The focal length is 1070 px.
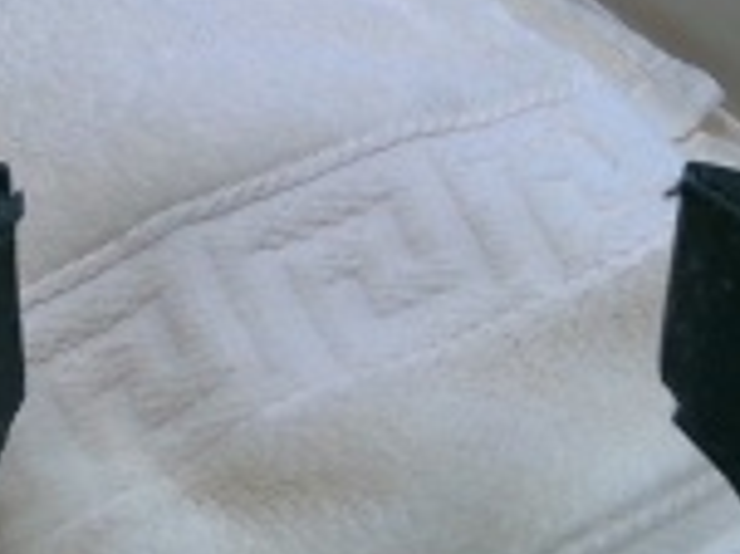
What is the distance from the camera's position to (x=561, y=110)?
22.3cm

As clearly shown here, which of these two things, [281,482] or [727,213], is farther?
[281,482]

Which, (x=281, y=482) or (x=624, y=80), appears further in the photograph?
(x=624, y=80)

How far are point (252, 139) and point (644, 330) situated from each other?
0.081 m

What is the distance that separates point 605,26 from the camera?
0.824 feet

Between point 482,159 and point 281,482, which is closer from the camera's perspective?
point 281,482

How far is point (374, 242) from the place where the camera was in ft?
0.656

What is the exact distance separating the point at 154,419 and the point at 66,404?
0.016 meters

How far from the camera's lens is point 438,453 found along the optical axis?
0.597ft

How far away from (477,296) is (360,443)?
0.037 m

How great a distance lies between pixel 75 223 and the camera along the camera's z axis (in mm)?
196

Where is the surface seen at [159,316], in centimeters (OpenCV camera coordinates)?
(-3.8, 0.7, 18.8)

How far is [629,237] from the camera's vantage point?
0.680 ft

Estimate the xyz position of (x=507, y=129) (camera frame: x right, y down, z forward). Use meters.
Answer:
(0.027, -0.030, 0.217)

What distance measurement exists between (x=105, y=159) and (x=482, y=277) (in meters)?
0.075

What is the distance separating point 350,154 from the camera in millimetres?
207

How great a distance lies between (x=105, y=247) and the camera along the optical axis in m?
0.194

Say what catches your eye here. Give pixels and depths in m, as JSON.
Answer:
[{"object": "towel", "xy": [276, 227], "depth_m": 0.199}]
